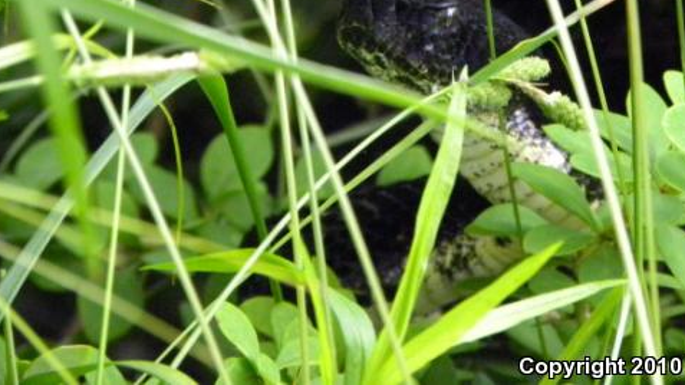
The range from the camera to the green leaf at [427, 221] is forty-six centimetres.
